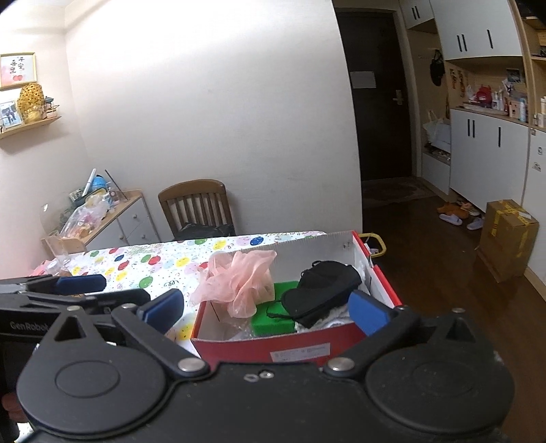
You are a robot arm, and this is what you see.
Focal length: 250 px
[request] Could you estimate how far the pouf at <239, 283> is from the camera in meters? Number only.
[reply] 0.34
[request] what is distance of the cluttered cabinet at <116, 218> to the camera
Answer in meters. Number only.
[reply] 1.15
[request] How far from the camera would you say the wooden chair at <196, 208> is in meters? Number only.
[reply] 1.43
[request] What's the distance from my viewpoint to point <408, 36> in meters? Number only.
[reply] 1.81
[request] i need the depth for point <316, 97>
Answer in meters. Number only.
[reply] 1.12
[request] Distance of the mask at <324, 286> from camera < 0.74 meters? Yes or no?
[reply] yes
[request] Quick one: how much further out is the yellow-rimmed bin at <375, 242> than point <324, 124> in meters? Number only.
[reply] 0.23
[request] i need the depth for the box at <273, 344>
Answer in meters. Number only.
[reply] 0.29
